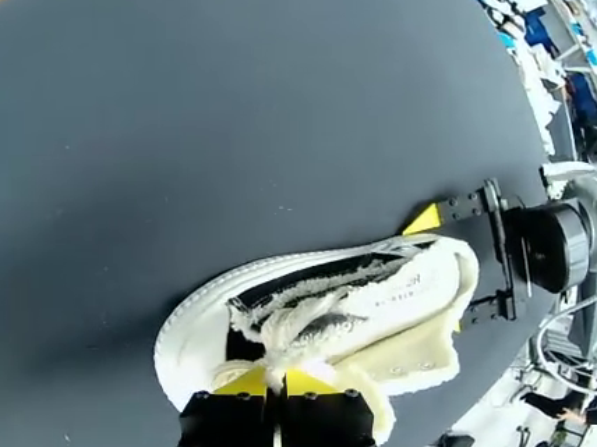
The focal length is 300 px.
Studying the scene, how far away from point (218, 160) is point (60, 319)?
0.164m

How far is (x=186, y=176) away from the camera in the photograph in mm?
193

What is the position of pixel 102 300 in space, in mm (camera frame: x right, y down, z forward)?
(-134, 49, 164)

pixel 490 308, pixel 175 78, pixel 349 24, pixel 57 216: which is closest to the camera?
pixel 57 216

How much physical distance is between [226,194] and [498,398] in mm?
2562

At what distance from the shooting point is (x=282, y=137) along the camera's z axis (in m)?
0.220

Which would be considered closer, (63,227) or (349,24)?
(63,227)

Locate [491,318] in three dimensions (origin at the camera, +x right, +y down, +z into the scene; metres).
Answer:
(0.188, 0.084, 0.228)

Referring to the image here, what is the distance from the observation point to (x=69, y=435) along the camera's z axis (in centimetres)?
13.5

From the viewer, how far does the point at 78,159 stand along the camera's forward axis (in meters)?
0.165

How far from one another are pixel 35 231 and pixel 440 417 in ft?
1.492

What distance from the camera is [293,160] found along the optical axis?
222mm

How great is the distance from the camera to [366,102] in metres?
0.252

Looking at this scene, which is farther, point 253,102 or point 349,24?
point 349,24

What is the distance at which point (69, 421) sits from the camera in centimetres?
13.8

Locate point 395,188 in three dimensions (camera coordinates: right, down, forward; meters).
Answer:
(0.087, -0.033, 0.256)

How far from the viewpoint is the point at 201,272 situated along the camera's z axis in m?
0.192

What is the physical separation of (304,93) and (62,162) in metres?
0.197

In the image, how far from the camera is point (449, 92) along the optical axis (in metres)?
0.303

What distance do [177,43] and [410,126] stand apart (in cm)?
22.6

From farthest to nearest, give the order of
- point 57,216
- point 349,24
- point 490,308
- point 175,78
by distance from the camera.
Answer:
point 349,24 → point 490,308 → point 175,78 → point 57,216

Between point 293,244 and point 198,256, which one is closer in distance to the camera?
point 198,256

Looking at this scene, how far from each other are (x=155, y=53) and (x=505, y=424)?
3213 millimetres
